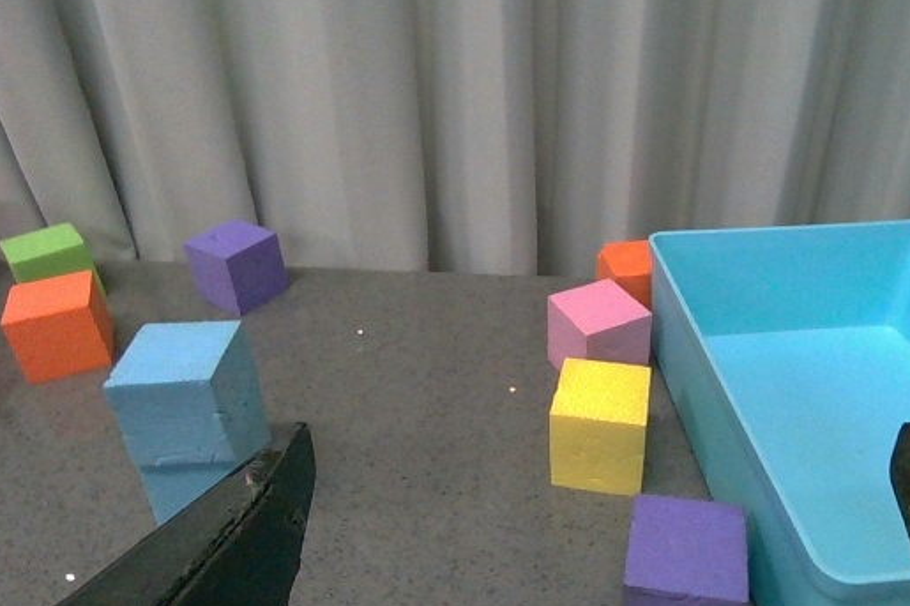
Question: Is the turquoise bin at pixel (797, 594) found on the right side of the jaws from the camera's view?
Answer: Yes

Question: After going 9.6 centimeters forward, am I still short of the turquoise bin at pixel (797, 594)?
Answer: Yes

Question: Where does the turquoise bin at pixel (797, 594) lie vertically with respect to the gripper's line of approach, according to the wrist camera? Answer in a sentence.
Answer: Measured in the wrist cam image, the turquoise bin at pixel (797, 594)'s vertical distance from the end effector's aim line is 21.0 centimeters down.

